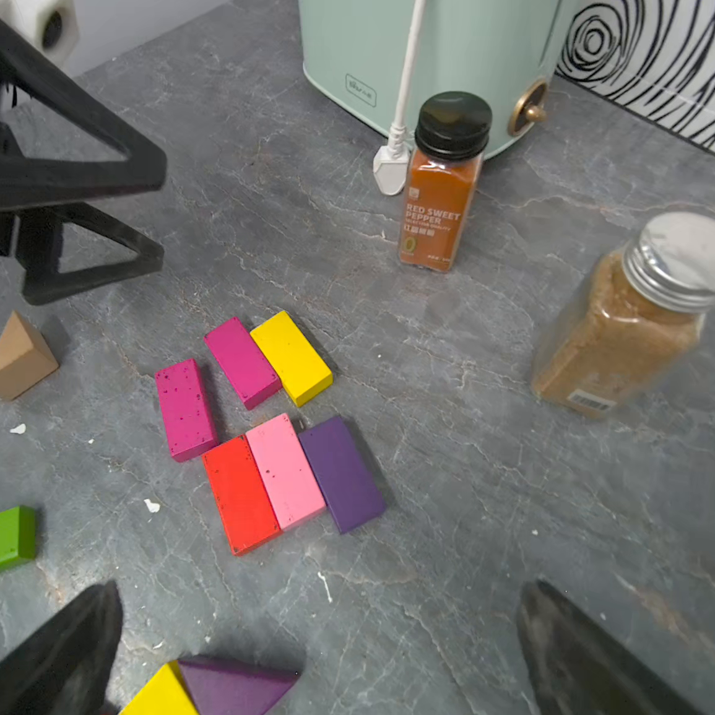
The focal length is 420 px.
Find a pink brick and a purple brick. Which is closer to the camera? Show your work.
Pink brick: pixel (190, 428), depth ≈ 26.6 cm
Purple brick: pixel (351, 493), depth ≈ 24.0 cm
Depths: 24.0 < 26.6
Answer: purple brick
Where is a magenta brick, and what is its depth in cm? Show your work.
Position in the image: (231, 343)
Edge pixels: (219, 326), (266, 398)
Size in the image = √((266 − 219)² + (398 − 326)²) = 86 px
True size ≈ 6.3 cm
Depth = focal length × true size / size in the image = 420 × 6.3 / 86 = 30.8 cm
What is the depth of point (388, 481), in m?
0.257
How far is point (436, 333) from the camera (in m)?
0.300
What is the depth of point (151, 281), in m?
0.341
